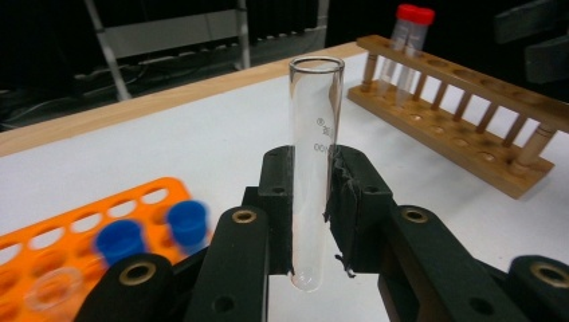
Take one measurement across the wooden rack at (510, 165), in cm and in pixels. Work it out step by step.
True size ≈ 21.4 cm
Opposite edges: (360, 86), (541, 150)
Size in pixels = √((541 - 360)² + (150 - 86)²) = 192 px
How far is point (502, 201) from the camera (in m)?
0.278
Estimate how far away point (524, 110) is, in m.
0.250
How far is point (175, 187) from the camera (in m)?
0.219
